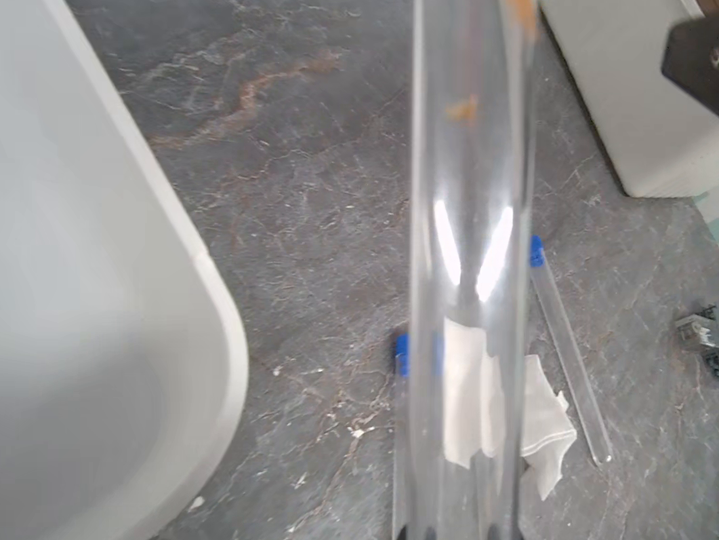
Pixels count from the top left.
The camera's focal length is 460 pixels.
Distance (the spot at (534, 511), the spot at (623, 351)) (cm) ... 16
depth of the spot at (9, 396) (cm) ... 18
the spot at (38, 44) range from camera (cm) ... 20
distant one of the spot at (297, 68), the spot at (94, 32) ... spot at (297, 68)
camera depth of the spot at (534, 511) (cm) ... 24
